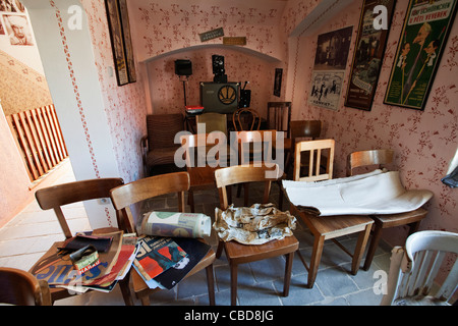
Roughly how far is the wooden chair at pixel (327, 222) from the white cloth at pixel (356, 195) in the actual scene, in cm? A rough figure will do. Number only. 33
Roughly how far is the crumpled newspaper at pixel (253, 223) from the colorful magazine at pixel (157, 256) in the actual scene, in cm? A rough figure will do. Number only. 57
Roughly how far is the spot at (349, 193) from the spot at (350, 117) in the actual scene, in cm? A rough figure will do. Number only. 92
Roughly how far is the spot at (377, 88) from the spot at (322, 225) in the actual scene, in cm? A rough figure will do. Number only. 124
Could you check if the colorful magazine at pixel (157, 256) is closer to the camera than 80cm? No
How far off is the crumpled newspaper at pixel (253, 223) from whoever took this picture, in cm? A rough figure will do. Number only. 147
